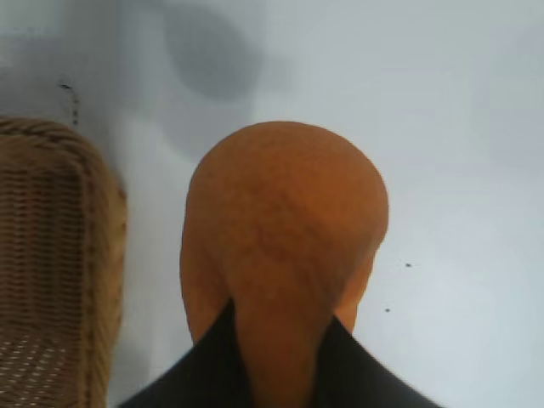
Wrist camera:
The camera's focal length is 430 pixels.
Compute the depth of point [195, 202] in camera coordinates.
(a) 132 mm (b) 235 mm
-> a
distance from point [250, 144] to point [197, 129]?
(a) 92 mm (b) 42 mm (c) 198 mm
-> c
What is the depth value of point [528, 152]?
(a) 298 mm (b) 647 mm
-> a
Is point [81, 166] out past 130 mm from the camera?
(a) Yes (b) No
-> a
